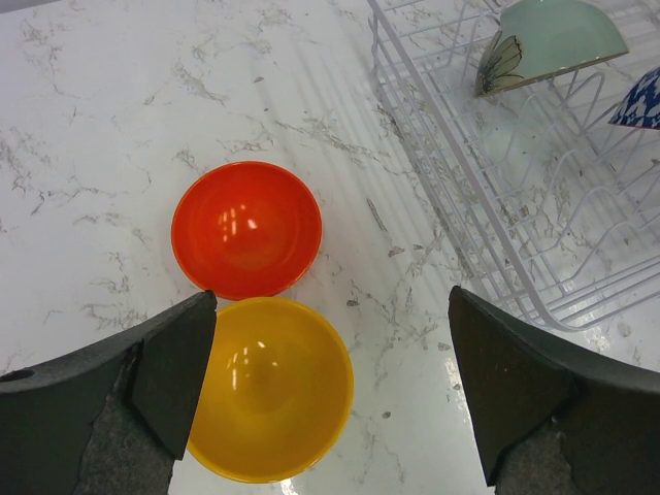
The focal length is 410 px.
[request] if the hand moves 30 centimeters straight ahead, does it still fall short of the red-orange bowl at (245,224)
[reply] Nope.
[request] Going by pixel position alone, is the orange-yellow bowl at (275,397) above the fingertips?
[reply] Nope.
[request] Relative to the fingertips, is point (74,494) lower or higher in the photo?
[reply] Lower.
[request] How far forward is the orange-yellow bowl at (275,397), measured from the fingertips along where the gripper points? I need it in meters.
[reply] 0.021
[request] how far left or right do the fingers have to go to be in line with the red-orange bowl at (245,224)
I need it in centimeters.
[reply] left: 7.3
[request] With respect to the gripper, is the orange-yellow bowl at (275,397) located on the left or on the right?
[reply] left
